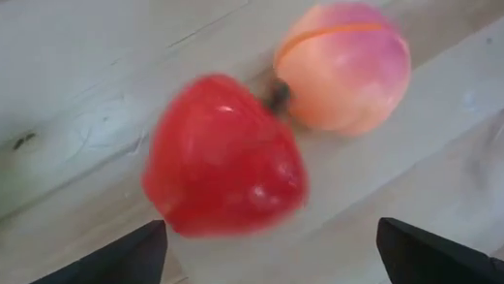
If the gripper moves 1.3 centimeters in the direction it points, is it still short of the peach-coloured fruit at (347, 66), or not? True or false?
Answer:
True
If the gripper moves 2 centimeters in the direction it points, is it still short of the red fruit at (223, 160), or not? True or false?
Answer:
False
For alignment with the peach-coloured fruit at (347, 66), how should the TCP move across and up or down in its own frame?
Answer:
You'd move 2.8 centimeters right and 5.3 centimeters up.
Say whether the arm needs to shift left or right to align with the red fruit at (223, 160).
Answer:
Left.
